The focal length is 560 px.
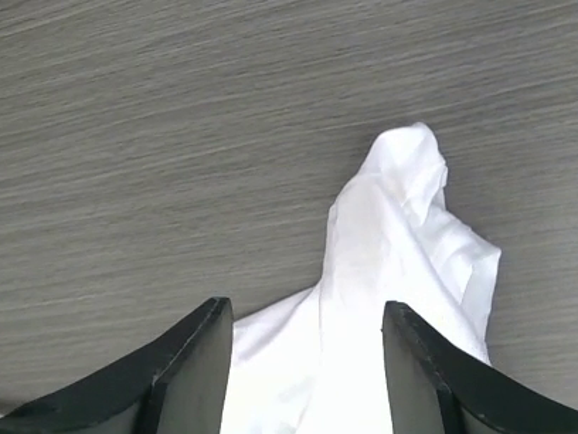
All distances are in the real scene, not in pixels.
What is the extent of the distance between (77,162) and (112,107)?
0.125 feet

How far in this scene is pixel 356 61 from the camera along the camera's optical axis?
27.7cm

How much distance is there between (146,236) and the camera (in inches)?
12.29

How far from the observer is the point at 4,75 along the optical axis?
332 millimetres

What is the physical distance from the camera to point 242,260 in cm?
29.7

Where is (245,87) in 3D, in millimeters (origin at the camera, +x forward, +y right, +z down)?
(293, -22, -67)

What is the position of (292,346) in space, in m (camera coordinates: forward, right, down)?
(0.278, 0.002, 0.066)

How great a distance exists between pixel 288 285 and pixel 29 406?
217mm

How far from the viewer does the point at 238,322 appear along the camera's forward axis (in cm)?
29.4

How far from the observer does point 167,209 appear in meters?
0.31

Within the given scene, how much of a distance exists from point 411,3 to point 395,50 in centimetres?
2.3

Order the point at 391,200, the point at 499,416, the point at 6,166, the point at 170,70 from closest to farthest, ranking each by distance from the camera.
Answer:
the point at 499,416 < the point at 391,200 < the point at 170,70 < the point at 6,166

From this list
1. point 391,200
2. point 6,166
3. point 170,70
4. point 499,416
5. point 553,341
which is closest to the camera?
point 499,416

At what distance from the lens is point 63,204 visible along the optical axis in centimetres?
32.6

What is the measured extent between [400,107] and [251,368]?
0.15 m

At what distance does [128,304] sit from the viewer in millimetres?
317

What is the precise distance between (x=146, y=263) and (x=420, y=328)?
0.22 metres

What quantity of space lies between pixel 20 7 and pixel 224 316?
27.4 cm

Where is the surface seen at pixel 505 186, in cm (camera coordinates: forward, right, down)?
(26.0, 10.3, -1.4)

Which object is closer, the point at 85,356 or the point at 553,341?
the point at 553,341

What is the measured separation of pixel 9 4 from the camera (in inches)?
12.96

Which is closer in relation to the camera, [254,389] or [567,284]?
[567,284]

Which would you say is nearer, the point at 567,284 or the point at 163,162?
the point at 567,284
